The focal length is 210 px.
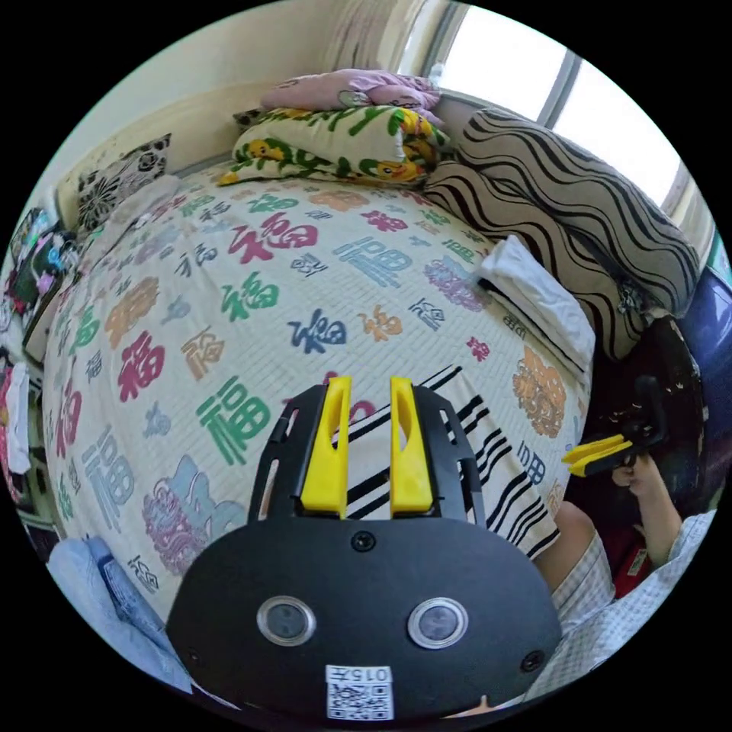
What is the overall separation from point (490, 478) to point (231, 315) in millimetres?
455

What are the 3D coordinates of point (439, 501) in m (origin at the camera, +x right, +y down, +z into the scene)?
(0.023, 0.041, 0.060)

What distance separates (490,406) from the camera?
307mm

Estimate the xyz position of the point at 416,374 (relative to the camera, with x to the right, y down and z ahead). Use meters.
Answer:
(0.068, 0.002, 0.304)

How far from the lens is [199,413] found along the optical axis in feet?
0.745

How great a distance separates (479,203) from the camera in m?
0.546

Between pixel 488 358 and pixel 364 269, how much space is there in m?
0.283

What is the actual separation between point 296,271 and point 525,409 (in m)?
0.479

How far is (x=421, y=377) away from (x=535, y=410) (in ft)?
0.791

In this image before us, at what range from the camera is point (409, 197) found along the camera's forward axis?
0.631 meters

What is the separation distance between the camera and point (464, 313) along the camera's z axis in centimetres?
38.3

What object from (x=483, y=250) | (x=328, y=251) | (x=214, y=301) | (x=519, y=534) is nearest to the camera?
(x=519, y=534)

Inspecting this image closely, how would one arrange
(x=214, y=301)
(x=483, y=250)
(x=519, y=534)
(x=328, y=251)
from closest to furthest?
(x=519, y=534) → (x=214, y=301) → (x=328, y=251) → (x=483, y=250)

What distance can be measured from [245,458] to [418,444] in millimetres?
231

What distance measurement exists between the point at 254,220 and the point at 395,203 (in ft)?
1.454

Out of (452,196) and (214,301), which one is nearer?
(214,301)

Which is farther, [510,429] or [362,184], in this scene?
[362,184]

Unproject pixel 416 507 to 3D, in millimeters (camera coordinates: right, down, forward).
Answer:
(15, 43, 60)

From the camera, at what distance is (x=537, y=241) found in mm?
492

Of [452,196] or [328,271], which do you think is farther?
[452,196]

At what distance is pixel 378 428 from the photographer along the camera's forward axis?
0.261 m

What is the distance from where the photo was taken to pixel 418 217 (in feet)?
1.811

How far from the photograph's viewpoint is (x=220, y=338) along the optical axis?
27.2cm
